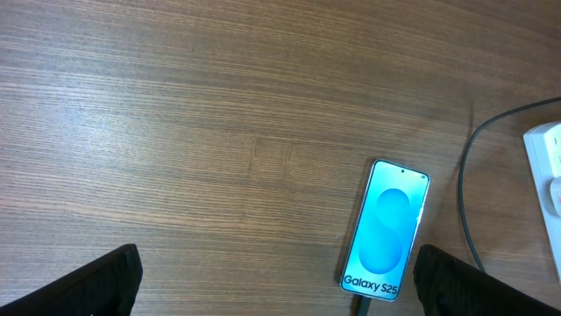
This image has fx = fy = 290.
Question: If the phone at 390,214 is towed to the right on screen, is it being pulled toward the socket at 542,137?
Answer: Yes.

Question: If the image were mirrored left-to-right, which side would the phone at 390,214 be on relative to the socket at 542,137, right or left?
Answer: Right.

